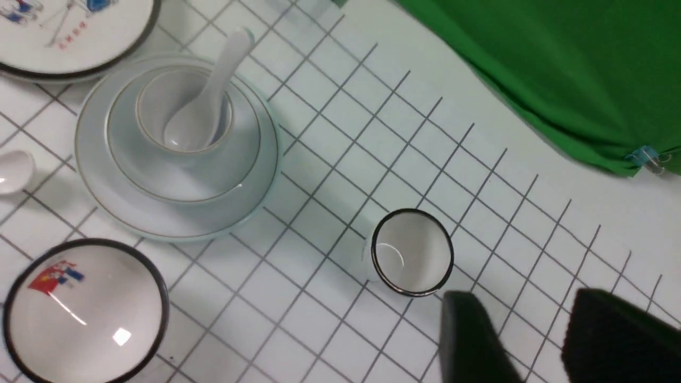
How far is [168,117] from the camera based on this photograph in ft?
1.40

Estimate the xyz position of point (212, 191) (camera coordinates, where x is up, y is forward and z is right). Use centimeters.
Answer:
(0.7, 41.3, -11.8)

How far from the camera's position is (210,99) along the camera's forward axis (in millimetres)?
401

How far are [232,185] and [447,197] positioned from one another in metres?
0.24

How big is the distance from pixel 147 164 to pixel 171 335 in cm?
15.1

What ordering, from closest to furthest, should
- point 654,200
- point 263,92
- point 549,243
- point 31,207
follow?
1. point 31,207
2. point 263,92
3. point 549,243
4. point 654,200

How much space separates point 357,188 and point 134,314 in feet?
0.78

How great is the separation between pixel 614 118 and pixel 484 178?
0.16m

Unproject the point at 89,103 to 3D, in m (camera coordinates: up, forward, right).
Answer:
(0.086, 0.433, -0.233)

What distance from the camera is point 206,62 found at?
18.69 inches

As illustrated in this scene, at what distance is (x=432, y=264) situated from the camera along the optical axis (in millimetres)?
439

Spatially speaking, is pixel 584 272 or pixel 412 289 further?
pixel 584 272

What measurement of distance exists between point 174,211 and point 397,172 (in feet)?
0.75

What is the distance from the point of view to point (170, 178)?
41.8 cm

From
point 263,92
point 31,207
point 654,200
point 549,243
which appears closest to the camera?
point 31,207

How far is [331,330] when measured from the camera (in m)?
0.46

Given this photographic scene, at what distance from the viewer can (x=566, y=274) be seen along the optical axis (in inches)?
21.43

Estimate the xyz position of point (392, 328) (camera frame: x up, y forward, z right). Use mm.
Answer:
(-127, 478, 41)

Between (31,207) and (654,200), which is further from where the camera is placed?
(654,200)

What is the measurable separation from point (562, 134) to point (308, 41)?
32.1cm

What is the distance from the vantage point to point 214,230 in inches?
17.25

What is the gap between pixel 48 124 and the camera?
0.44 metres

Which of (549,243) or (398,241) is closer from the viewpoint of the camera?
(398,241)
